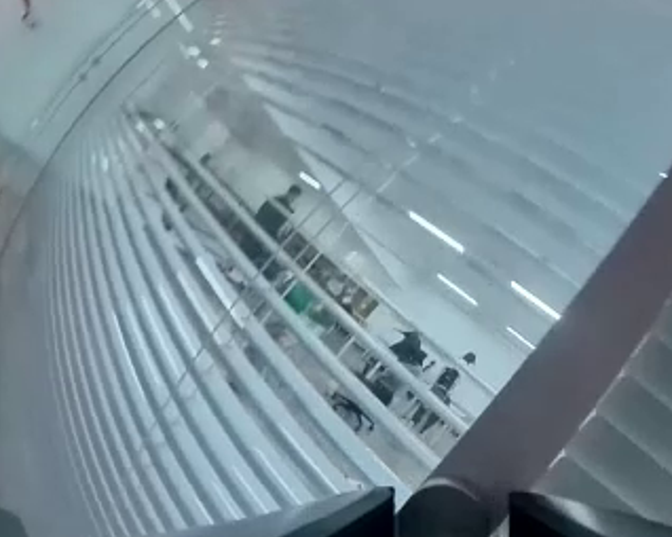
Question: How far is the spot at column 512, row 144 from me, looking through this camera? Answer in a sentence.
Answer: The spot at column 512, row 144 appears at a camera distance of 17.6 cm.

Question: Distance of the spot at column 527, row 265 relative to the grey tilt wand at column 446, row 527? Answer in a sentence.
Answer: The distance from the grey tilt wand at column 446, row 527 to the spot at column 527, row 265 is 12.4 cm.

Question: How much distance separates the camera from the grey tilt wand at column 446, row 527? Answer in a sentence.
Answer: From where the picture was taken, the grey tilt wand at column 446, row 527 is about 7.7 cm away.

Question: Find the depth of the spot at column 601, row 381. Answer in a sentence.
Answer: The distance between the camera and the spot at column 601, row 381 comes out to 7.8 cm.

